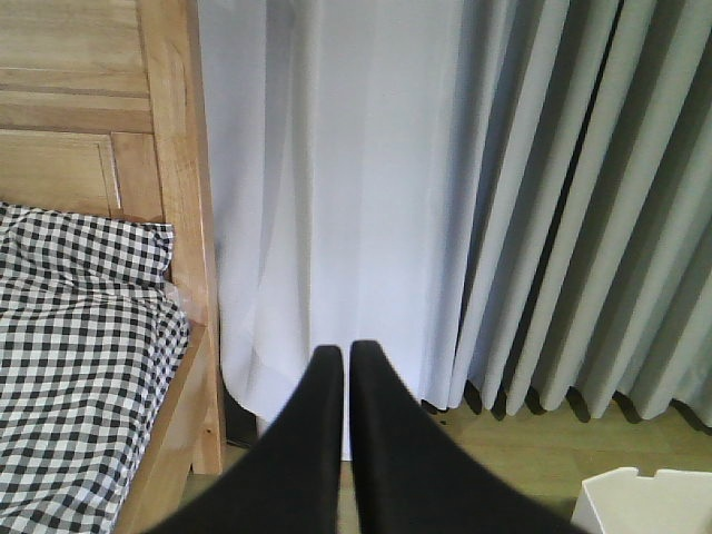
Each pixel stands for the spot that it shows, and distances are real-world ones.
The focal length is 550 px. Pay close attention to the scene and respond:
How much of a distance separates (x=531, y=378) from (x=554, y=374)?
0.081 meters

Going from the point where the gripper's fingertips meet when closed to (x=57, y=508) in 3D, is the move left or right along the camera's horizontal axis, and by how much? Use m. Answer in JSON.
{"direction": "left", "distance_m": 0.277}

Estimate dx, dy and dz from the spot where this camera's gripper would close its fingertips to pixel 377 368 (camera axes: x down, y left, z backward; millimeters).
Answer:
(-7, -6, 17)

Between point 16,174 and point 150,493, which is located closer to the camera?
point 150,493

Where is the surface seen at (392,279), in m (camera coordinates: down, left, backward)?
(0.067, -0.089, -1.026)

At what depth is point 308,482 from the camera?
6.9 centimetres

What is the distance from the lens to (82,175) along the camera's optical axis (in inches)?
33.66

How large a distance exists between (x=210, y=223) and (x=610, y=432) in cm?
109.7

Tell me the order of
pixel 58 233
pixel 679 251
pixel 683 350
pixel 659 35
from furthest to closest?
pixel 683 350, pixel 679 251, pixel 659 35, pixel 58 233

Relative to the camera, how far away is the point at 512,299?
1.204m

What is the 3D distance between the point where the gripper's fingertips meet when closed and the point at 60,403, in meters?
0.637

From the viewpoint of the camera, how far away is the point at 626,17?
90.1cm

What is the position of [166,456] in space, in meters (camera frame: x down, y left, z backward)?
(0.294, 0.246, -0.768)

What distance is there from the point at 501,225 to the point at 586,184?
0.567ft

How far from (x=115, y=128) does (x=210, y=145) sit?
16.3 centimetres

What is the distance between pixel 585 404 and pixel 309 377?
150.0 centimetres

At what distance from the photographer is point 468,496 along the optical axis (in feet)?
0.213

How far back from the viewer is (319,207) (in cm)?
92.7

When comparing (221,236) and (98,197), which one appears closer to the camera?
(98,197)

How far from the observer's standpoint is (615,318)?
1.260 meters

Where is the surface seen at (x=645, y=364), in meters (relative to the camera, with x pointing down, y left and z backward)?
(0.292, -0.731, -1.350)

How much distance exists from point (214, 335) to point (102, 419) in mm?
381

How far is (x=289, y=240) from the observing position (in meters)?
0.992

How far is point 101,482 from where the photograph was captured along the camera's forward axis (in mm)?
575

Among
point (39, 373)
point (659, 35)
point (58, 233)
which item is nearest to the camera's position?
point (39, 373)

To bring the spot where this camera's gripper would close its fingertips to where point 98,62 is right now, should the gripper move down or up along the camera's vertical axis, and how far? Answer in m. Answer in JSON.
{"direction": "up", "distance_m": 0.283}
